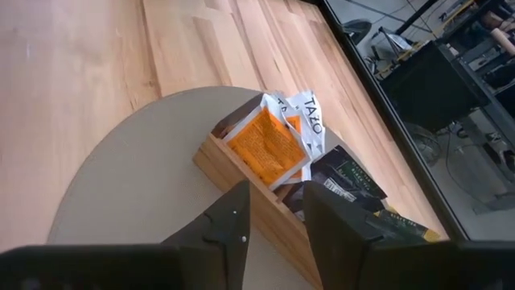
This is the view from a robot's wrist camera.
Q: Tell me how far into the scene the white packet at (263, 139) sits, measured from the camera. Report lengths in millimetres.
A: 227
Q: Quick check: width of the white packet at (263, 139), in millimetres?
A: 64
